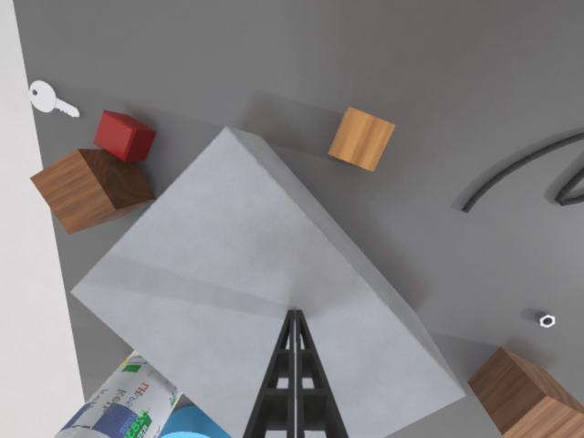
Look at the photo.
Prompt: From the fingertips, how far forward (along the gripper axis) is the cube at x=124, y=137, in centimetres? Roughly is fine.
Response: About 6 centimetres.

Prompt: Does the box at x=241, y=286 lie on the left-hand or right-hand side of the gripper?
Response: That's left.

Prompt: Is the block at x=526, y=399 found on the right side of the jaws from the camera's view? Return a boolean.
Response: True

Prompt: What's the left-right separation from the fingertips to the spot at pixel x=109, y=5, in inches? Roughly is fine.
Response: 5 inches to the left, more or less.

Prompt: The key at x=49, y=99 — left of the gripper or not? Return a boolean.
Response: True

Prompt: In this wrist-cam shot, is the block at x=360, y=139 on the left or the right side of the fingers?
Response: I'd say right.

